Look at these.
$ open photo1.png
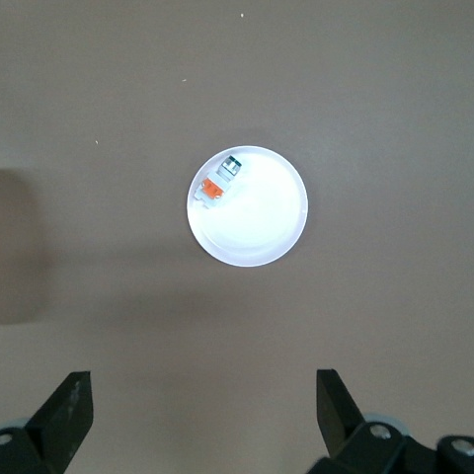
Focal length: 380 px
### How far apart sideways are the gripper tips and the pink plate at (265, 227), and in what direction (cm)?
right: 7.2

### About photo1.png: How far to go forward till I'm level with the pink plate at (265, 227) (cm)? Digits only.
44.2

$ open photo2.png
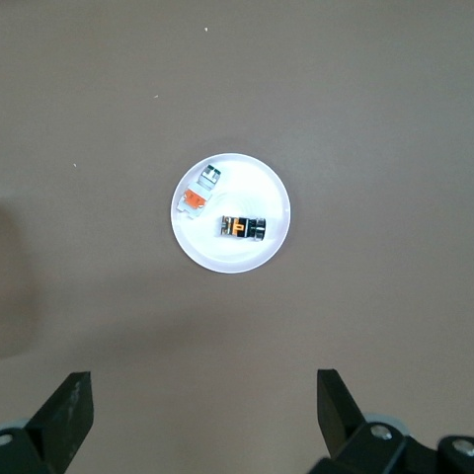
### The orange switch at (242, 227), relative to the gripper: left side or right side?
right

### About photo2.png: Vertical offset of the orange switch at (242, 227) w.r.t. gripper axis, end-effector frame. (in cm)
up: 2.8

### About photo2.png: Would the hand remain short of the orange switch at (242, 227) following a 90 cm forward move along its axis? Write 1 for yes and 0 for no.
0

